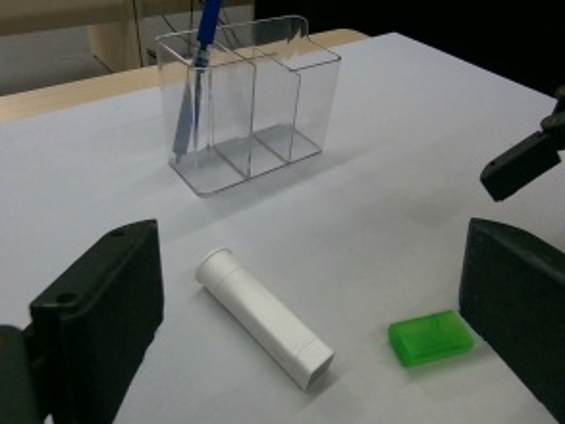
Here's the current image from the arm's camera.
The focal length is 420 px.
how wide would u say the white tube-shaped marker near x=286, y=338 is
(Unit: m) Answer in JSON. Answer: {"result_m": 0.022}
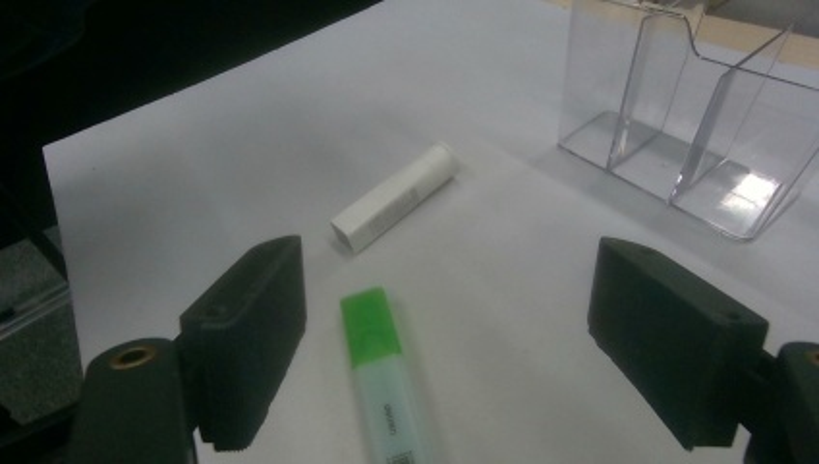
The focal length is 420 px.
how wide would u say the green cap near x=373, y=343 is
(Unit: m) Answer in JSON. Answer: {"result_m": 0.022}
